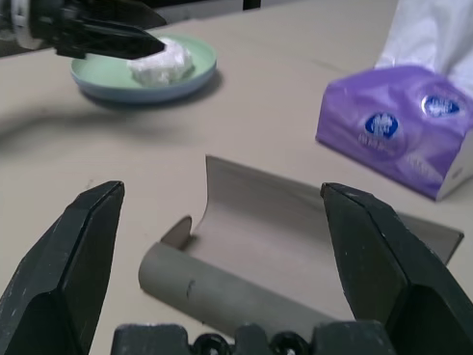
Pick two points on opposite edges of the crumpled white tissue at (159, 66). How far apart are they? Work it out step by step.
True size ≈ 7.6 cm
Opposite edges: (137, 81), (186, 49)
Apparent size = √((186 − 137)² + (81 − 49)²) = 59 px
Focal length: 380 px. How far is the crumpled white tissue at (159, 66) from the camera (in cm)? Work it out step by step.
Distance from the camera = focal length × true size / apparent size = 380 × 7.6 / 59 = 48.9 cm
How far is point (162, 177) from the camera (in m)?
0.326
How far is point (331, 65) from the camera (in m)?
0.549
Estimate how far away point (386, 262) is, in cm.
8.5
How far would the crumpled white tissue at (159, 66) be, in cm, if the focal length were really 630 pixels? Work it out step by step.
Distance from the camera = focal length × true size / apparent size = 630 × 7.6 / 59 = 81.2 cm
